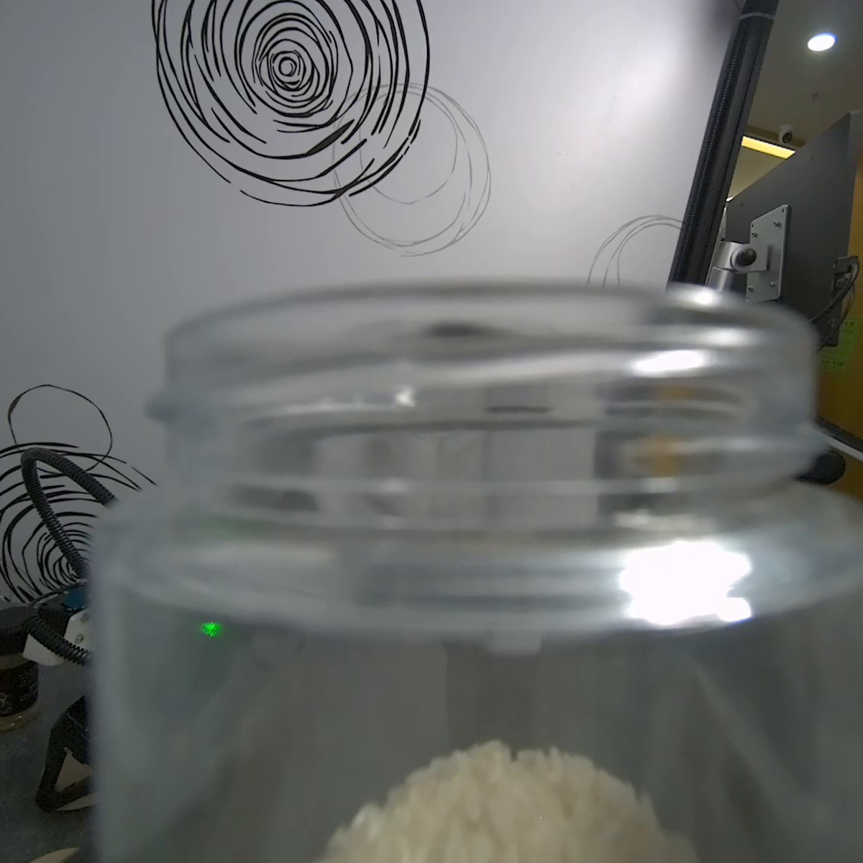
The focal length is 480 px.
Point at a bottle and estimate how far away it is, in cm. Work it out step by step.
Pixel: (9, 672)
Opposite edges: (8, 608), (12, 729)
Apparent size = √((12 − 8)² + (729 − 608)²) = 121 px
True size ≈ 11.4 cm
Distance from the camera = focal length × true size ÷ apparent size = 480 × 11.4 ÷ 121 = 45.2 cm
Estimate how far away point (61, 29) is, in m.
0.539
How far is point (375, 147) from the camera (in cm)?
61.3
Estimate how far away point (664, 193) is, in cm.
68.1
